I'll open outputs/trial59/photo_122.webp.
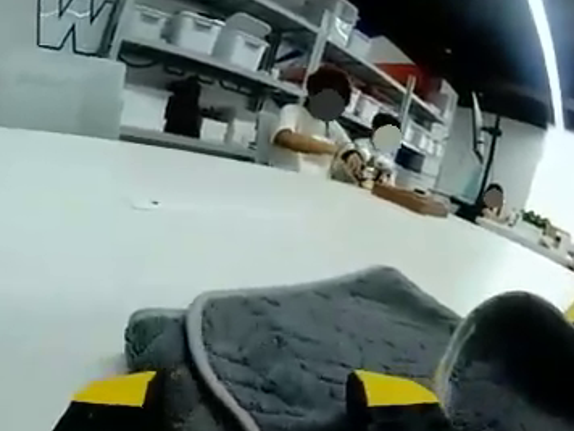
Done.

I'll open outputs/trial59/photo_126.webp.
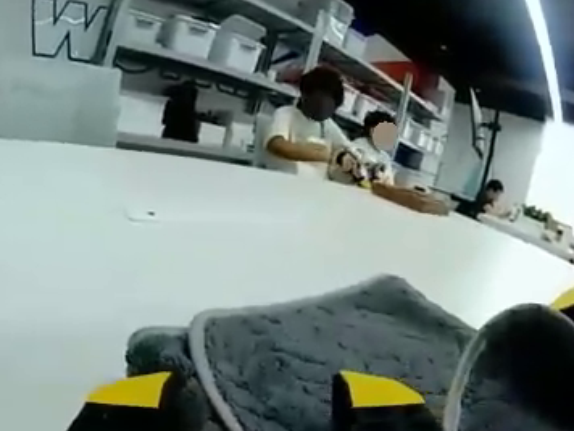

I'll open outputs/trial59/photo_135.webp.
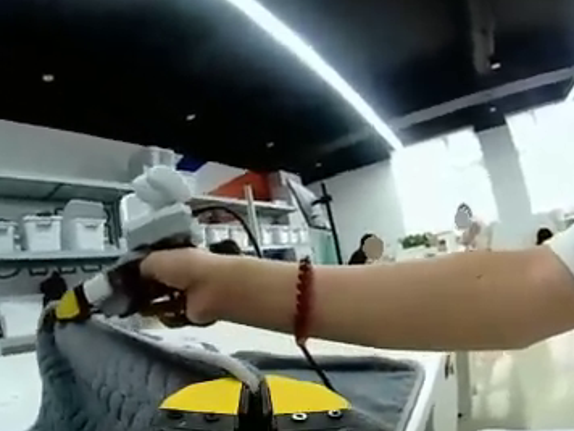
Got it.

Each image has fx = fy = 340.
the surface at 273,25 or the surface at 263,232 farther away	The surface at 263,232.
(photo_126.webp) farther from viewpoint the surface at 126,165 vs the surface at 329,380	The surface at 126,165.
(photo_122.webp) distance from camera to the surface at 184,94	2.3 m.
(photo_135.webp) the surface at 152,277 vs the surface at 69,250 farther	The surface at 69,250.
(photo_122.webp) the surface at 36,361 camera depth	0.1 m.
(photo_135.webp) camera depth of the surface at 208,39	2.5 m.
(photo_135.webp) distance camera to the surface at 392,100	4.3 m.
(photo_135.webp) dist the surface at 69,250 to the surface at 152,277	2.2 m.
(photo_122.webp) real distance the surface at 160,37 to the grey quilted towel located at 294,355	2.3 m.
